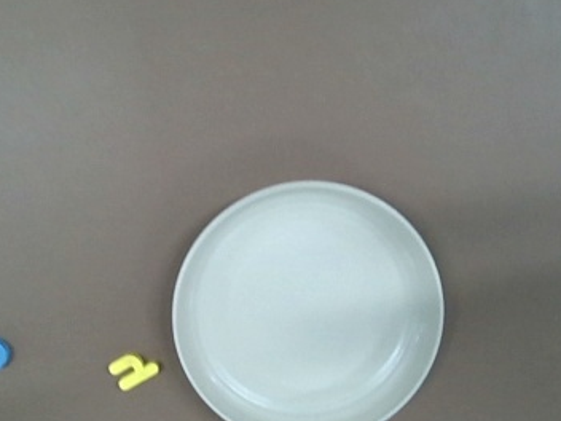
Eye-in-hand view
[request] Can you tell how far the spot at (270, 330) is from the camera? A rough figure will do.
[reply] 0.47 metres
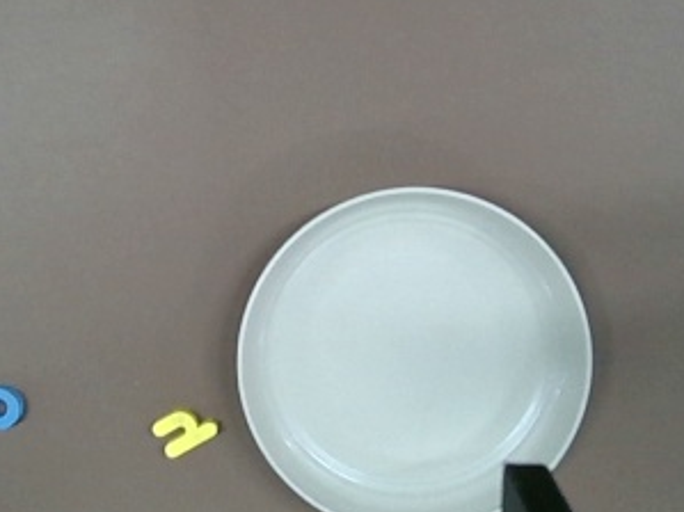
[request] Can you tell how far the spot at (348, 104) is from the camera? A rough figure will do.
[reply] 0.50 metres
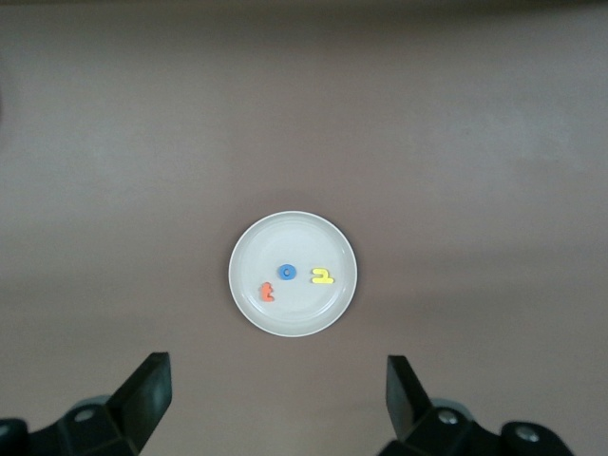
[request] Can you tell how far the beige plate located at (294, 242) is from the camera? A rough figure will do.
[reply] 0.58 metres
